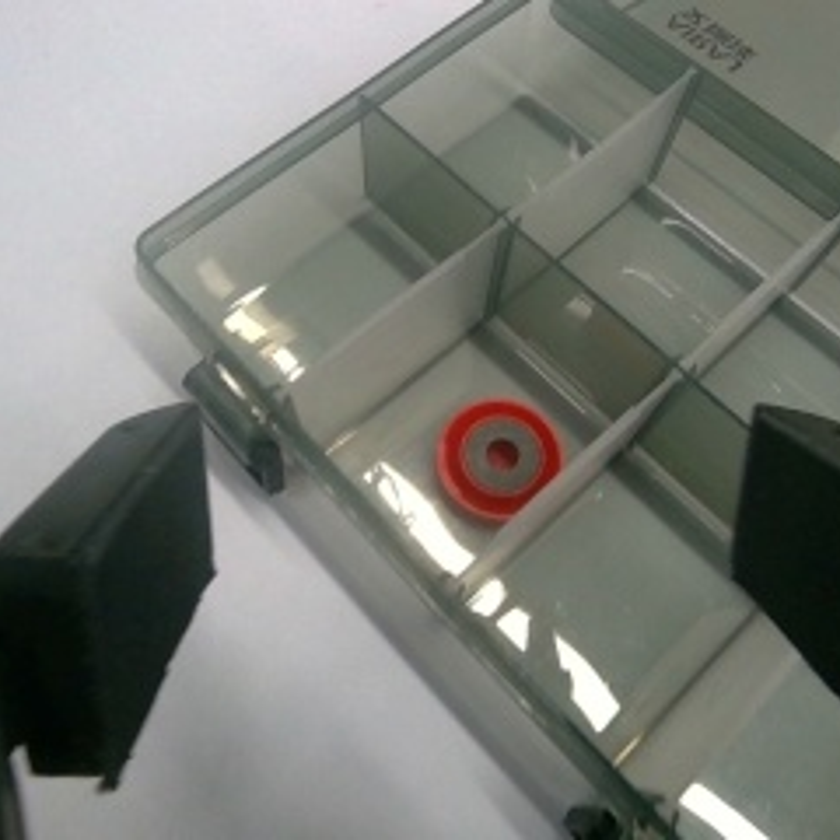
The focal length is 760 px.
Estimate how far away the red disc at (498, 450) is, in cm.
18.5
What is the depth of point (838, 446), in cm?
8.3
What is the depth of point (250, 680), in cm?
16.7
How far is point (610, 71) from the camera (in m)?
0.231
